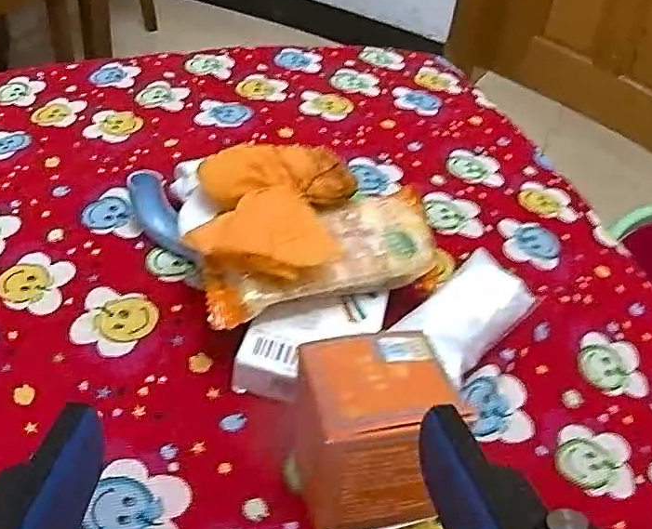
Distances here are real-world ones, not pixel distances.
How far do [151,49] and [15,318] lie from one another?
1669 mm

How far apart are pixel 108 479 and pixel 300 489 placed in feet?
0.223

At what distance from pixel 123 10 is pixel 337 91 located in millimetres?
1871

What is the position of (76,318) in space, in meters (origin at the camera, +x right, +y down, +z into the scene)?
(-0.107, 0.023, 0.229)

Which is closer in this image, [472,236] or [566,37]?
[472,236]

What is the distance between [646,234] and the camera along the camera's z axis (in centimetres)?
41.0

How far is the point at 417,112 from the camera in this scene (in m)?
0.400

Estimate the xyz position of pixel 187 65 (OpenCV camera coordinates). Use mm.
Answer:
(-103, -151, 406)

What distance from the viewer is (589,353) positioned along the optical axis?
0.833ft

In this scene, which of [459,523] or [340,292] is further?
[340,292]

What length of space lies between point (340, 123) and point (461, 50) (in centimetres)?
145.3

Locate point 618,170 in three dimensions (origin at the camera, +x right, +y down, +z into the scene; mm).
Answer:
(876, -275, 1534)

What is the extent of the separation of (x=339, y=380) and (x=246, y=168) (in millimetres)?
92

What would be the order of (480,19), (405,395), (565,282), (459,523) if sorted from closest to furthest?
1. (459,523)
2. (405,395)
3. (565,282)
4. (480,19)

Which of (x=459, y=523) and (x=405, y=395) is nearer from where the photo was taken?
(x=459, y=523)

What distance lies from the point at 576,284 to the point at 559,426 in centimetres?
9.2

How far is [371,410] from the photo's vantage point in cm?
15.3

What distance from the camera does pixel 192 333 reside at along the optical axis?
0.764 feet

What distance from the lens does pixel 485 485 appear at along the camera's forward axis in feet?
0.290

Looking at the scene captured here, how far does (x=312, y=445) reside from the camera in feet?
0.543

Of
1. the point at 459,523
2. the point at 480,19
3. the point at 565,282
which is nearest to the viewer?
the point at 459,523

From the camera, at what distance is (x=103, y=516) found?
17.1cm

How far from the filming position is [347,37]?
1.823 meters
